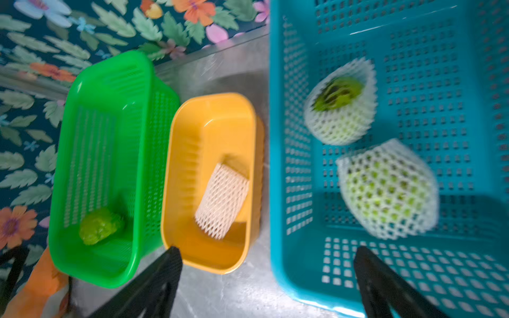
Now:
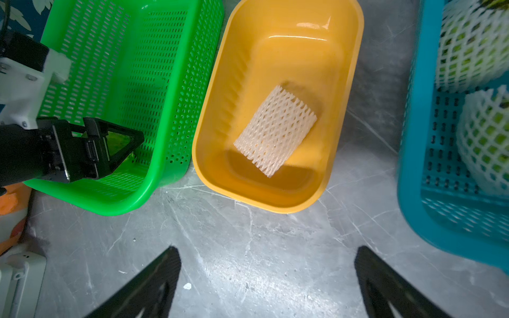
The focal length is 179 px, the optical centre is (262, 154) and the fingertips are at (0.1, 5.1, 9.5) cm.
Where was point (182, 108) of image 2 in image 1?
[153, 188]
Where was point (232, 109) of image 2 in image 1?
[192, 183]
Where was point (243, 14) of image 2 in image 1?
[182, 117]
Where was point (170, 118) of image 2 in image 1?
[141, 202]
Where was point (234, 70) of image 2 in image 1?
[186, 155]
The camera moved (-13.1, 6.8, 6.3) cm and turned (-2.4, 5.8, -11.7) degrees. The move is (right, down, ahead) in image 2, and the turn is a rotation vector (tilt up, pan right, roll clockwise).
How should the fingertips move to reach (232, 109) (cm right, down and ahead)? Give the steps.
Match in image 1: (192, 183)
Lens distortion: small
Corrected for the turn = (192, 183) rotated by (2.4, -5.8, 11.7) degrees = (167, 159)
Disparity in x = 167 - 232 = -65 px
Pixels from centre = 167 - 262 = -95 px
Depth = (focal length × move right - pixels from centre × move ahead) / disparity = (179 × (-13.1) - (-95) × 6.3) / (-65) = (-2344.9 - (-598.5)) / (-65) = -1746.4 / (-65) = 26.9 cm
Right of the camera ≈ -4.6 cm
Down from the camera ≈ -6.3 cm
Offset = (right, down, depth) - fingertips = (-4.6, -6.3, 26.9) - (0.1, 5.1, 9.5) = (-4.7, -11.4, 17.4) cm
Would the fingertips close on that exact spot? no
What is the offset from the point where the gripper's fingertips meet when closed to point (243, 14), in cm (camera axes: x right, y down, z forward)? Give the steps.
Match in image 1: (182, 117)
Lens distortion: small, but non-square pixels can throw off triangulation
Estimated depth ≈ 23.6 cm
Right of the camera ≈ -2.6 cm
Down from the camera ≈ -17.3 cm
Offset = (right, down, depth) - fingertips = (-2.6, -17.3, 23.6) - (0.1, 5.1, 9.5) = (-2.7, -22.4, 14.1) cm
Would the fingertips close on that exact spot? no
